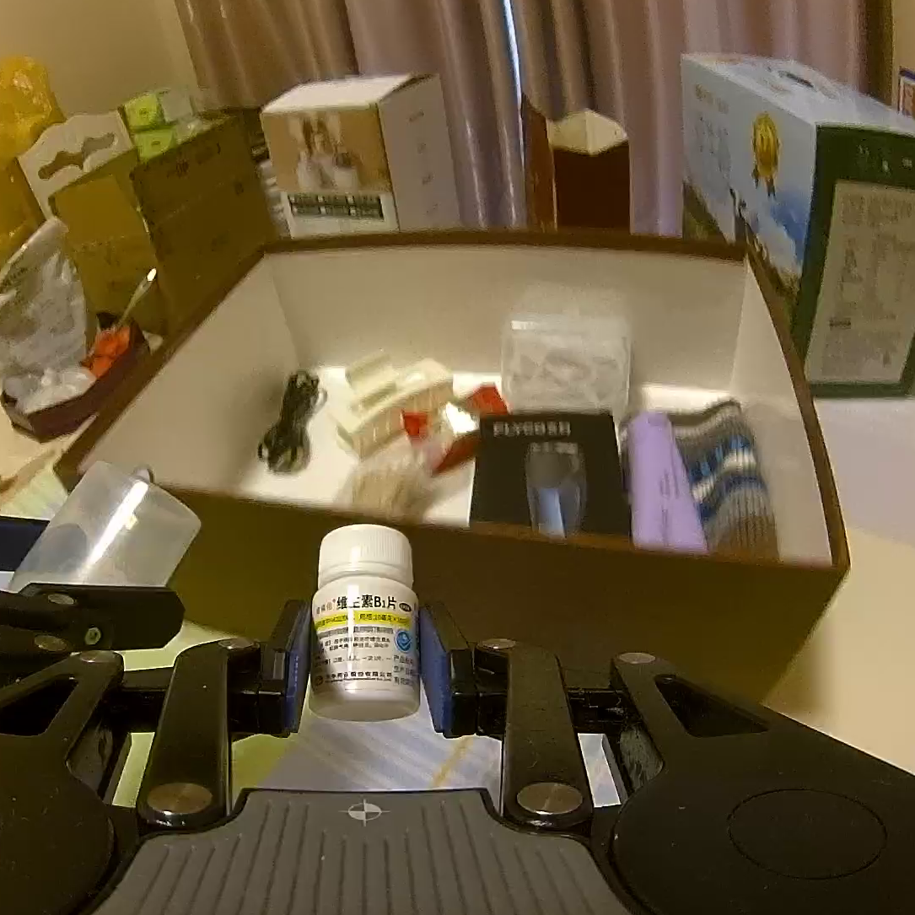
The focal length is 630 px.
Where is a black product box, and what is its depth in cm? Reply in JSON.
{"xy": [550, 473], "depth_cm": 31.5}
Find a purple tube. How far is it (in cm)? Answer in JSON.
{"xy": [667, 519], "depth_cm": 28.9}
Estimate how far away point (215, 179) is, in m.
1.22
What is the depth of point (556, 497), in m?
0.30
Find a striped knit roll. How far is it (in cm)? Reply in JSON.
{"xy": [713, 439], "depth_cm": 31.8}
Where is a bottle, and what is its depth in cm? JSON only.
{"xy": [363, 675], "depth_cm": 12.3}
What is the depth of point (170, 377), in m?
0.36
